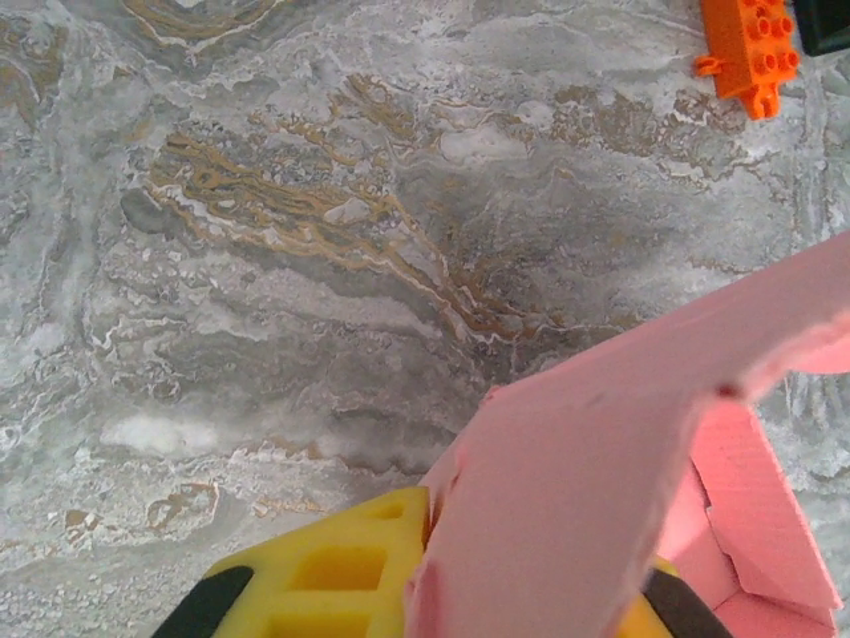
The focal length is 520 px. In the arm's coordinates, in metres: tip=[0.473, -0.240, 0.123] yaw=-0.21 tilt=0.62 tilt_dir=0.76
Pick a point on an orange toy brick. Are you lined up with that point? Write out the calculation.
Orange toy brick: pixel (753, 59)
Going straight down, the gripper lands at: (333, 432)
Gap right in the image ~ 0.193 m
Gap up in the image ~ 0.166 m
Image right, in the arm's axes = (cos(yaw), sin(yaw)) = (cos(-0.21), sin(-0.21)) = (0.978, -0.208)
Image up, in the arm's axes = (-sin(yaw), cos(yaw)) = (0.208, 0.978)
Move = gap right * image right + gap up * image up = 0.193 * (0.978, -0.208) + 0.166 * (0.208, 0.978) = (0.223, 0.122) m
New position = tip + move = (0.473, -0.240) + (0.223, 0.122) = (0.696, -0.118) m
Distance to move = sqrt(0.223**2 + 0.122**2) = 0.254 m
Lined up (within 0.02 m)? 0.254 >= 0.02, so no
